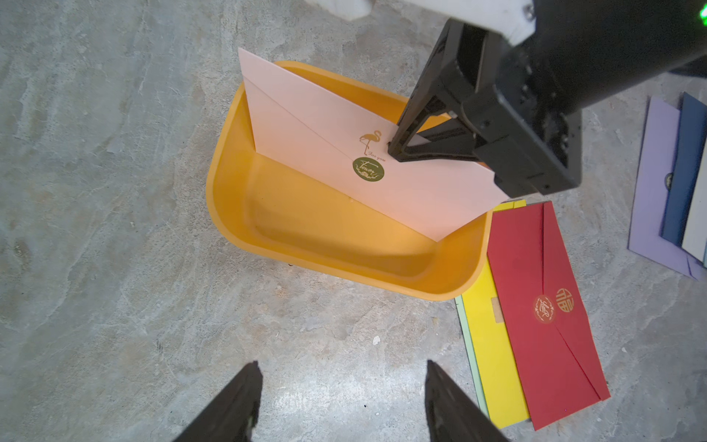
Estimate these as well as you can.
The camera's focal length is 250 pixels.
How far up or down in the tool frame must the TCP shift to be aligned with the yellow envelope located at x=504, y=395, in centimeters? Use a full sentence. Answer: The up/down offset of the yellow envelope located at x=504, y=395 from the tool axis, in the end effector's frame, is 18.2 cm down.
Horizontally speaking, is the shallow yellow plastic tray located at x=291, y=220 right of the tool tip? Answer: No
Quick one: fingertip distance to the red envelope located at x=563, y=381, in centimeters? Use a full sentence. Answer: The red envelope located at x=563, y=381 is located 32.4 cm from the end effector's fingertips.
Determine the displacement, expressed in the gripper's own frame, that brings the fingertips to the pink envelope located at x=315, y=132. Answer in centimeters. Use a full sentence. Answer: The TCP reaches the pink envelope located at x=315, y=132 after a tool-frame translation of 2.6 cm left, 6.1 cm up and 16.9 cm forward.
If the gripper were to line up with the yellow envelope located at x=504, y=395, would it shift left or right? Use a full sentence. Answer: To bring the tool in line with the yellow envelope located at x=504, y=395, nudge it right.
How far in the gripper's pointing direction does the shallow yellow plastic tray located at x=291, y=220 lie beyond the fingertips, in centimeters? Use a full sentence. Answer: The approach depth from the fingertips to the shallow yellow plastic tray located at x=291, y=220 is about 17.5 cm.
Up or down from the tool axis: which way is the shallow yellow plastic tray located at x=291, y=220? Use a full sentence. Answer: In the end effector's frame, pointing straight at the shallow yellow plastic tray located at x=291, y=220 requires the gripper to move down.
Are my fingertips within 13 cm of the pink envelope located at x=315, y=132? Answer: No
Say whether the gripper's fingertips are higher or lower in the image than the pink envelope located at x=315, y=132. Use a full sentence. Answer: In the image, the gripper's fingertips appear lower than the pink envelope located at x=315, y=132.
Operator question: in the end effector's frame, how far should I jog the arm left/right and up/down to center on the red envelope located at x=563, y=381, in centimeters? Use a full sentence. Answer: The alignment correction needed for the red envelope located at x=563, y=381 in the end effector's frame is 24.6 cm right and 17.8 cm down.
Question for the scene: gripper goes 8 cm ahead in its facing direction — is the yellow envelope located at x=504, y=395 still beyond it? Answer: Yes
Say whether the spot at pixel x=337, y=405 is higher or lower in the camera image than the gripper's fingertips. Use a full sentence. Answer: In the camera image, the spot at pixel x=337, y=405 appears lower than the gripper's fingertips.
